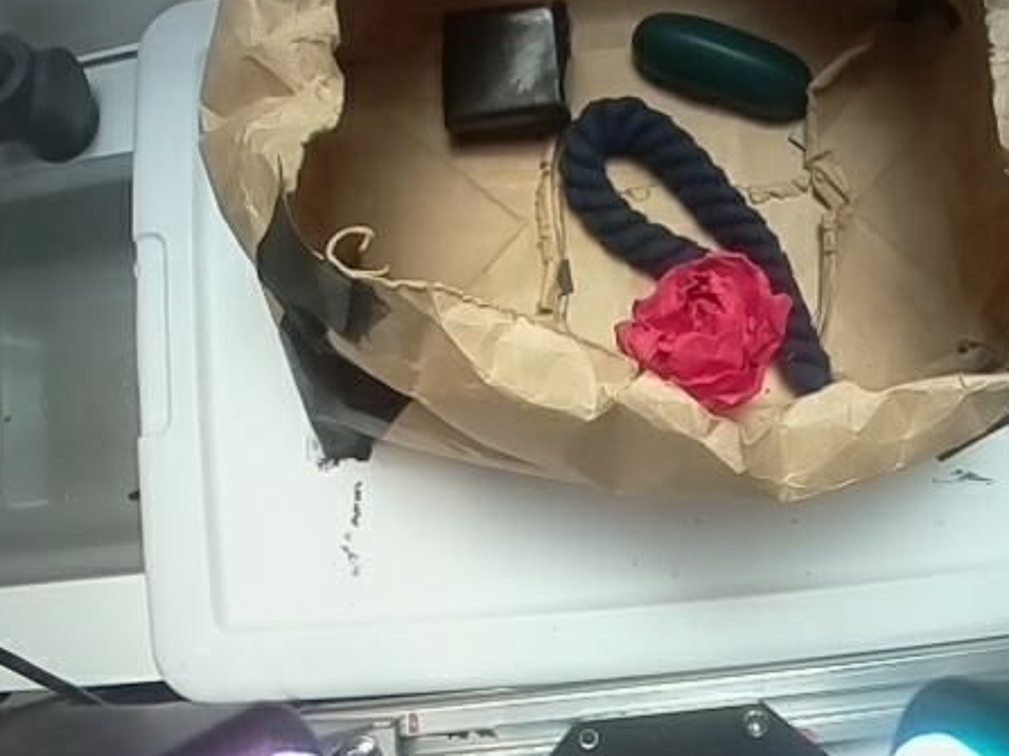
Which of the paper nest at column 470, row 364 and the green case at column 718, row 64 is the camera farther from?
green case

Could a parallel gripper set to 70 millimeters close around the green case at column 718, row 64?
Yes.

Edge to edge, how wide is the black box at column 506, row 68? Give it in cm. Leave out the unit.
4.5

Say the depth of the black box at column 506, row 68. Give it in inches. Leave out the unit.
10.6

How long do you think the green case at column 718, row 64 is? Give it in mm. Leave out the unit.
70

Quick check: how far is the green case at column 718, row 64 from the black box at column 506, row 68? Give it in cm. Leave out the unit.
8.0

